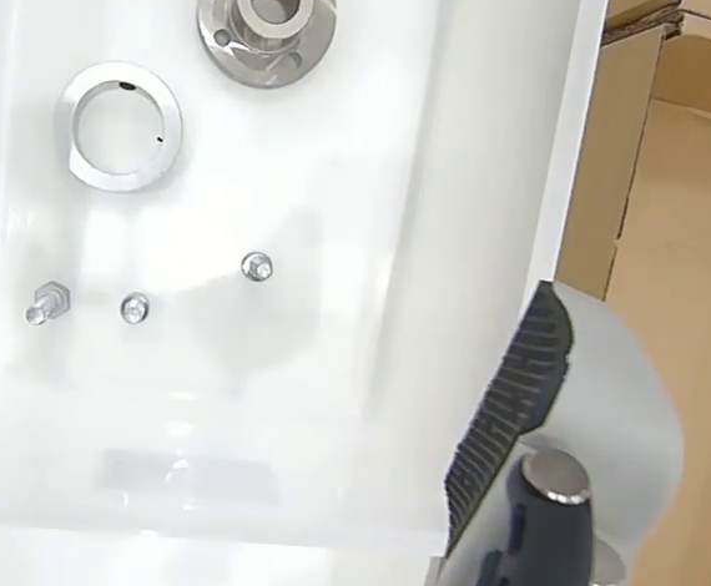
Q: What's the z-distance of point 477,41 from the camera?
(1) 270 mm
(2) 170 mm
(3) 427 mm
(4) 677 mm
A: (1) 270 mm
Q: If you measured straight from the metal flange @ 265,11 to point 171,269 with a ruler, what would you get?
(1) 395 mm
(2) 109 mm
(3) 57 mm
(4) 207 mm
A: (2) 109 mm
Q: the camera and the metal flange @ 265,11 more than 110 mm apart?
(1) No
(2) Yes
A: (2) Yes
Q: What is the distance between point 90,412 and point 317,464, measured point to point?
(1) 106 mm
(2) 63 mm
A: (1) 106 mm
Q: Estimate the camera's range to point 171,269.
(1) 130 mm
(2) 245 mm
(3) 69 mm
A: (2) 245 mm
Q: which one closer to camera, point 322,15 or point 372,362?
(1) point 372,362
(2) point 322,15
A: (2) point 322,15
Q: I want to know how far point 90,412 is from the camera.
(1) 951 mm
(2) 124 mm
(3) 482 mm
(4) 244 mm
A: (4) 244 mm
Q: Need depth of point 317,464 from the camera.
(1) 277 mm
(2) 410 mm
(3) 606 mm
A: (1) 277 mm
